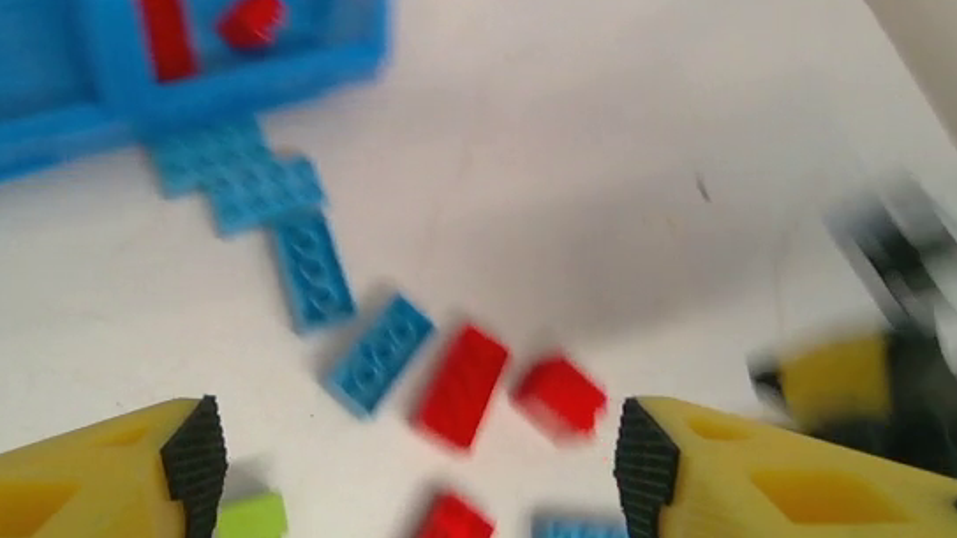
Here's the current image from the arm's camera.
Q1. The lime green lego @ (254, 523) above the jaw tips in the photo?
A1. no

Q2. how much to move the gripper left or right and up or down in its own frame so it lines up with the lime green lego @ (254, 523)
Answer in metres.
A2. left by 0.072 m and down by 0.207 m

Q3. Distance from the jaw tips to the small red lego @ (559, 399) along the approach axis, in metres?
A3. 0.224 m

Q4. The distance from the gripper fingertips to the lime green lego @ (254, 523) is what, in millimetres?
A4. 262 mm

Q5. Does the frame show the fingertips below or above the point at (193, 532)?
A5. above

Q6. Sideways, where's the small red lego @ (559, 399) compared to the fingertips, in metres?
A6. right by 0.082 m

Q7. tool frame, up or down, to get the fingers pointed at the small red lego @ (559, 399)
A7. down

